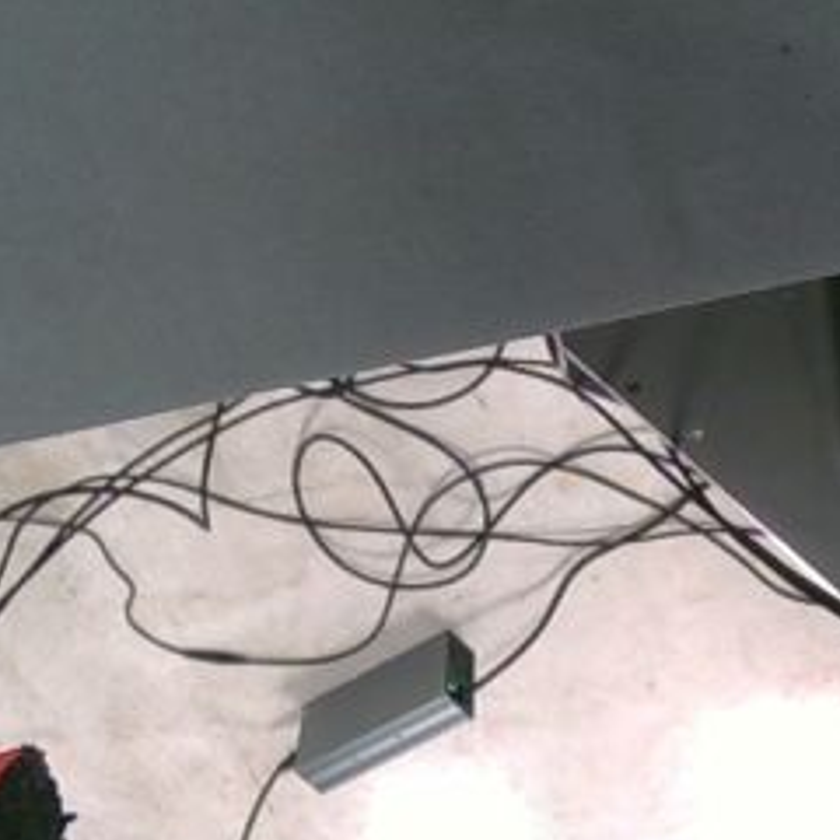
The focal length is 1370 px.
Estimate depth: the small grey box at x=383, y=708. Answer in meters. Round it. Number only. 1.32
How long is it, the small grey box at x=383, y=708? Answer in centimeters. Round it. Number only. 20
